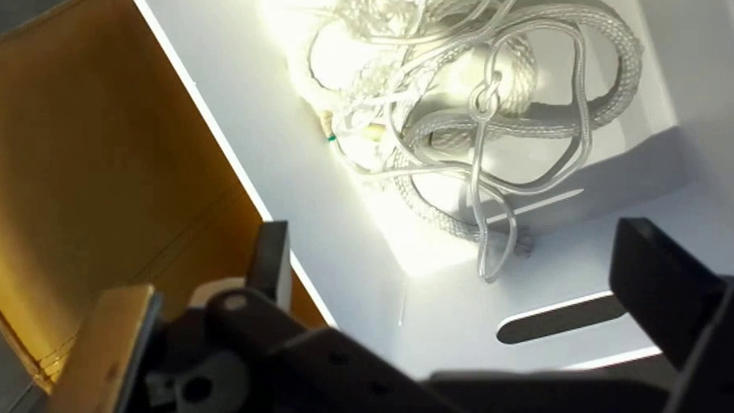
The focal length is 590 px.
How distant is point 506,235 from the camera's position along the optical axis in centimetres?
55.4

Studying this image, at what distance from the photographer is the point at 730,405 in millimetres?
82

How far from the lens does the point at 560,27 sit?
0.460 m

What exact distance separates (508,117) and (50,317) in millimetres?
367

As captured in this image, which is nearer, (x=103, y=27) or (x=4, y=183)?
(x=4, y=183)

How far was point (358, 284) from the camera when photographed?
1.666 feet

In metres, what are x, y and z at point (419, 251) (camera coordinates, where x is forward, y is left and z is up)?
(0.582, -0.051, -0.043)

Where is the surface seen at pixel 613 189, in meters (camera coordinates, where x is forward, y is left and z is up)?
(0.518, -0.211, 0.015)

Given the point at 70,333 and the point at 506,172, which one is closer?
the point at 70,333

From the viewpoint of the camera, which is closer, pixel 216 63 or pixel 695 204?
pixel 216 63

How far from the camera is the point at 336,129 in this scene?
52.5cm

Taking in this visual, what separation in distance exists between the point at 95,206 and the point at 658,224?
42.5 centimetres

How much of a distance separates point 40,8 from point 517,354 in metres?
0.548

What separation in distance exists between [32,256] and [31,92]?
101mm

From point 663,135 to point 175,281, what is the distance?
0.401 metres

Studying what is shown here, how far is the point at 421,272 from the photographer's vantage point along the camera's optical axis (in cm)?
59.1

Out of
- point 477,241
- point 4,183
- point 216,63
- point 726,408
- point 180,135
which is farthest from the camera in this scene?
point 477,241

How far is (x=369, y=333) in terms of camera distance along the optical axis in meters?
0.494

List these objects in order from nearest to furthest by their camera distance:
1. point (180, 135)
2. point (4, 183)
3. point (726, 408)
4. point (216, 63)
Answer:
point (726, 408), point (4, 183), point (216, 63), point (180, 135)

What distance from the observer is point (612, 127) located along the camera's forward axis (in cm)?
49.6

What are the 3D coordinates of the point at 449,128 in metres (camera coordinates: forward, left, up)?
(0.507, -0.070, 0.067)

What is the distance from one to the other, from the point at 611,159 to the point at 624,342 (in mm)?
163

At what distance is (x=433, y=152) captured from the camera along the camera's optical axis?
20.64 inches
